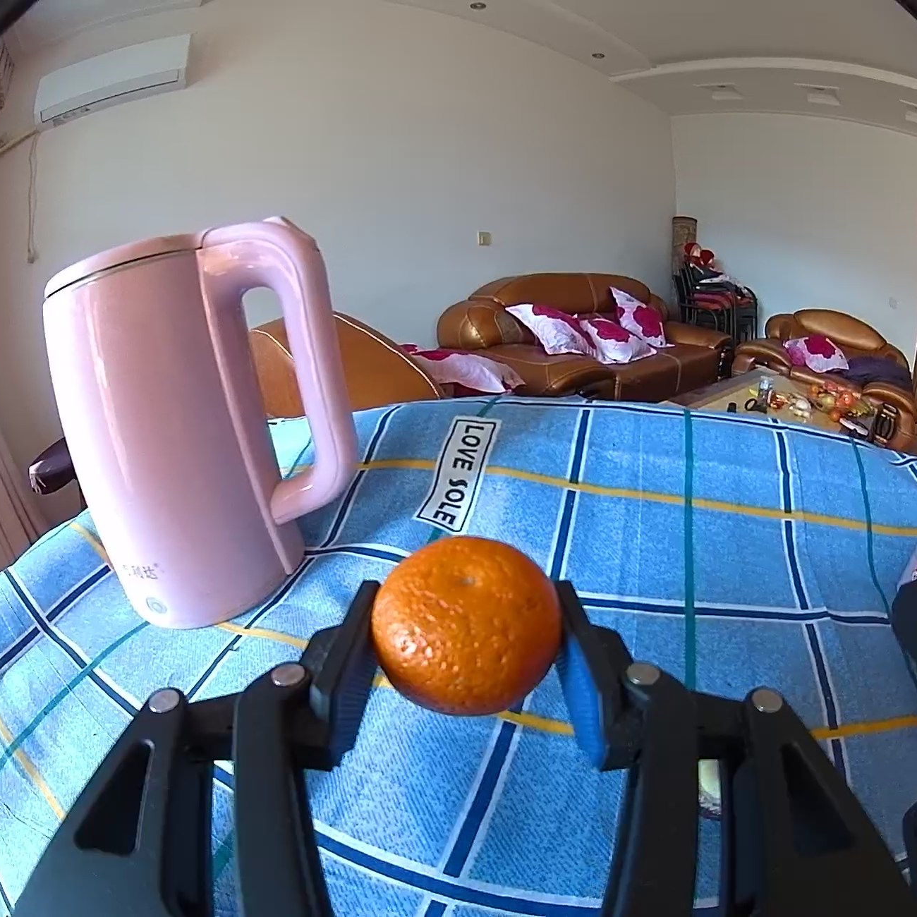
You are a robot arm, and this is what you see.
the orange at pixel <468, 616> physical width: 43 millimetres.
